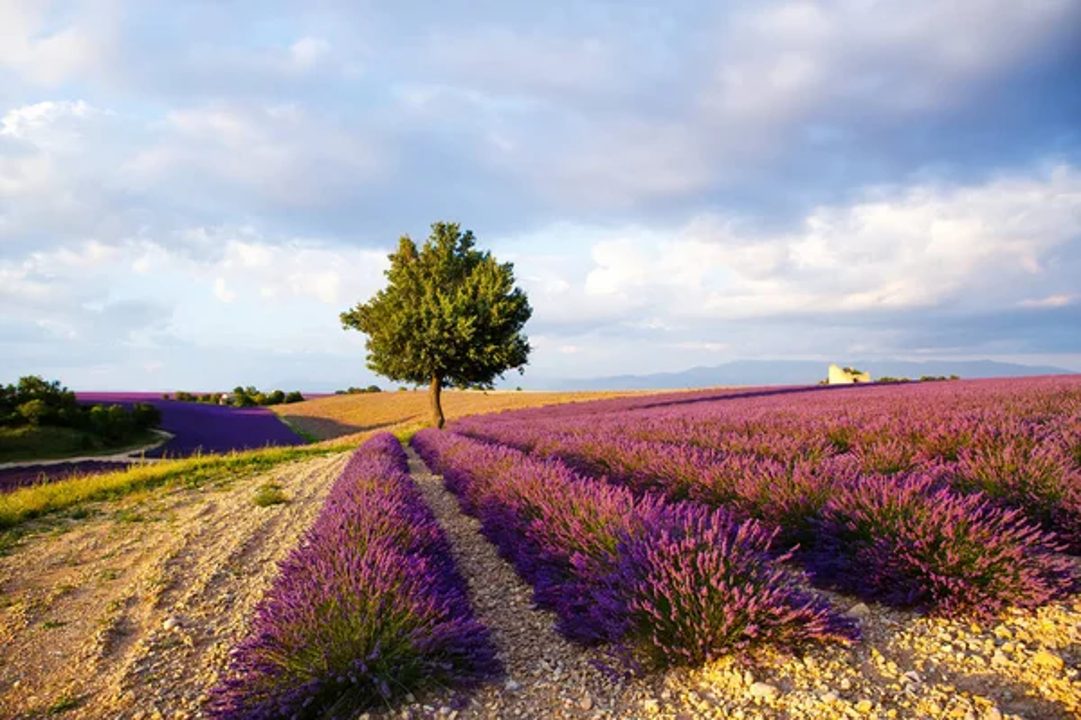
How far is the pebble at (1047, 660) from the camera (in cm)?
237.1
